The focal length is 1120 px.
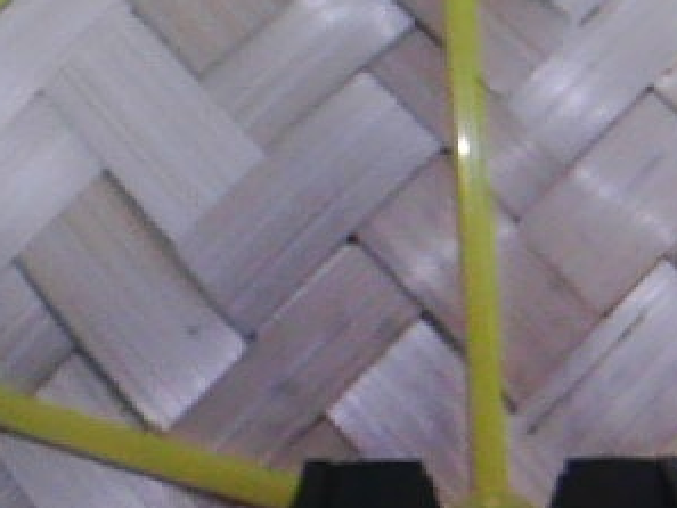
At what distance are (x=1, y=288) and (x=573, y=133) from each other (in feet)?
0.243

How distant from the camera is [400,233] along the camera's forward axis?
139 mm

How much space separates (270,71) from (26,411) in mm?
52

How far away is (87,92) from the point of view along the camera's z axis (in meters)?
0.150

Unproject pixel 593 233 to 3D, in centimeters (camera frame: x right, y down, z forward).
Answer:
(3.2, -0.3, 13.7)

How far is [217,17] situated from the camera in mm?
150

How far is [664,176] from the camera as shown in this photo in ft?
0.454

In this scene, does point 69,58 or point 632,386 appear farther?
point 69,58

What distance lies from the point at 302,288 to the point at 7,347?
3.7 centimetres

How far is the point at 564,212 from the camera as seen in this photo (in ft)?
0.452

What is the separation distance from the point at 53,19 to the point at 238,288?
46 millimetres

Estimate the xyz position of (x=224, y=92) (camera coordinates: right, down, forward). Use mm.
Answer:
(-14, -21, 147)

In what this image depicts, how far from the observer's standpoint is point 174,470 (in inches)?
5.43

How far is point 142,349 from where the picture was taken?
0.141 m

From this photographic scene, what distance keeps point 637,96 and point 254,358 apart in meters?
0.059

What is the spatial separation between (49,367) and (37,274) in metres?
0.012

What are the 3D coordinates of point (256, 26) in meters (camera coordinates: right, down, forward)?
(-0.011, -0.030, 0.149)

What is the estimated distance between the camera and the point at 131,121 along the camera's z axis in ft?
0.484

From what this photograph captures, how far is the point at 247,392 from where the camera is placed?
13.9 centimetres
